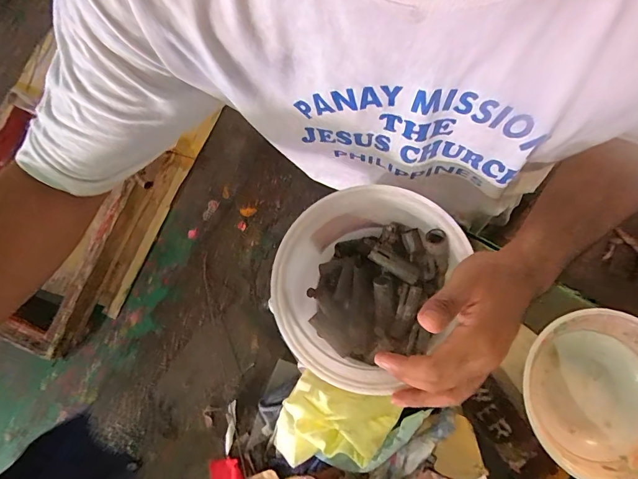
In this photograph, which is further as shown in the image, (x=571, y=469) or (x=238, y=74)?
(x=571, y=469)

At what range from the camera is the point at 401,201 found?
1.346ft

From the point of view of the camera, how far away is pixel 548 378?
0.521m

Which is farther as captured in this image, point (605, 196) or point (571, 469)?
point (571, 469)

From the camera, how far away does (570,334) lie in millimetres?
513

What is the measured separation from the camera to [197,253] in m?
0.592

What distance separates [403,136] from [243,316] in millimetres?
352

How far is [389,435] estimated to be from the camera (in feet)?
1.537

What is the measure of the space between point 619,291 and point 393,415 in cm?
139.3

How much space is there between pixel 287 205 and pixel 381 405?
12.08 inches

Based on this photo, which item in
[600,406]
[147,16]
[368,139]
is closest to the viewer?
[147,16]

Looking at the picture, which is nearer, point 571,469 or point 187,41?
point 187,41

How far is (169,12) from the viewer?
0.802 ft

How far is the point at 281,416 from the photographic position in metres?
0.500

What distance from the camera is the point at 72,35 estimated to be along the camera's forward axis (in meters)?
0.272

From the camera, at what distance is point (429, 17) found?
225 millimetres

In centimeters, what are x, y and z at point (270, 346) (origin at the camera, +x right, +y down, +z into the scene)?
(-6.8, 15.1, 55.7)

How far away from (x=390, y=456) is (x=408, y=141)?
0.359m

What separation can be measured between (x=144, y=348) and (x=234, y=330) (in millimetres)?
129

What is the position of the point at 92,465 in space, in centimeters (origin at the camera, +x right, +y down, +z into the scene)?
(-29.5, 29.5, 51.3)

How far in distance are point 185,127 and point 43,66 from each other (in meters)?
0.486

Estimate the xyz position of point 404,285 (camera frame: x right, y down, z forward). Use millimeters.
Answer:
(98, 52, 449)

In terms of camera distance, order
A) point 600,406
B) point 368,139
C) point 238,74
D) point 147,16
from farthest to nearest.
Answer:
point 600,406 → point 368,139 → point 238,74 → point 147,16
